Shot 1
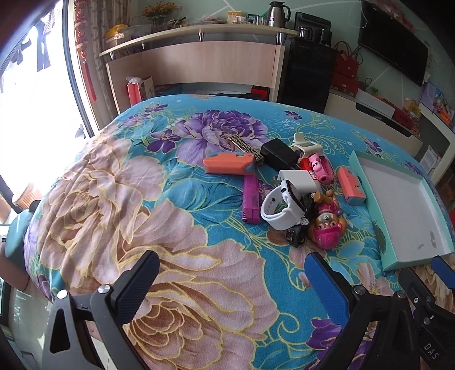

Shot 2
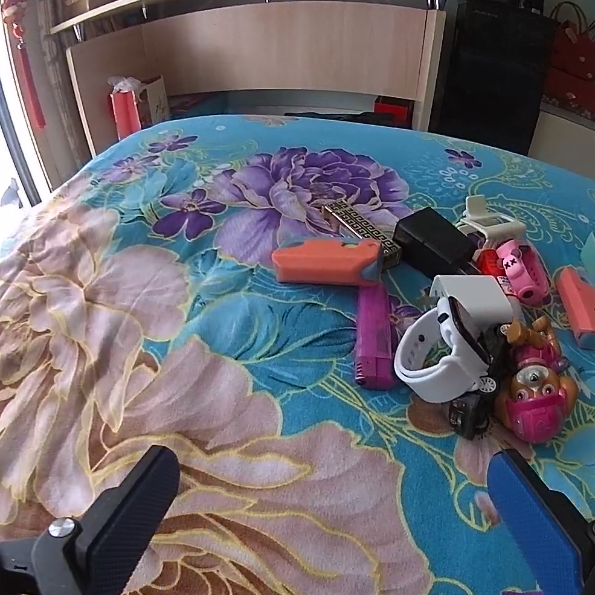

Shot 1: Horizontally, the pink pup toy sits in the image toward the right.
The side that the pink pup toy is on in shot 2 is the right.
